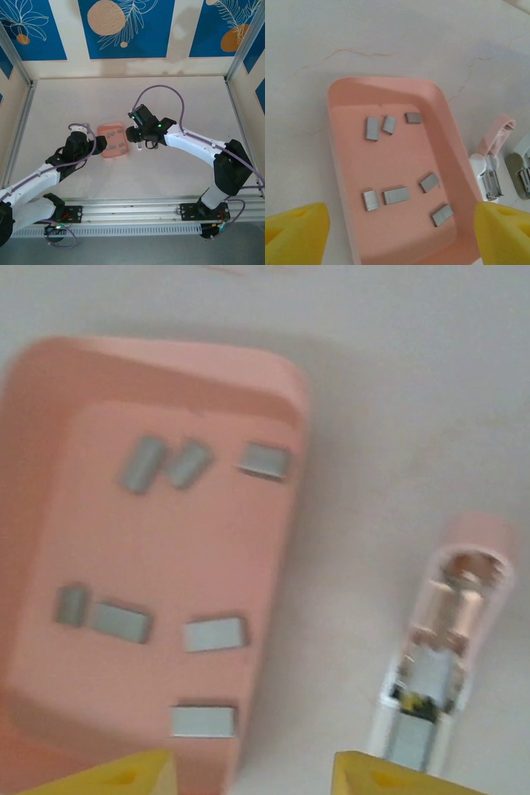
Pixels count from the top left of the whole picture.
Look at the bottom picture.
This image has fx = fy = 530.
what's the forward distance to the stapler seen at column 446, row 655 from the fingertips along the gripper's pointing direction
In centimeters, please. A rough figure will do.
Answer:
around 9 centimeters
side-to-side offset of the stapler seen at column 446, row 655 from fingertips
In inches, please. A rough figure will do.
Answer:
right: 3 inches
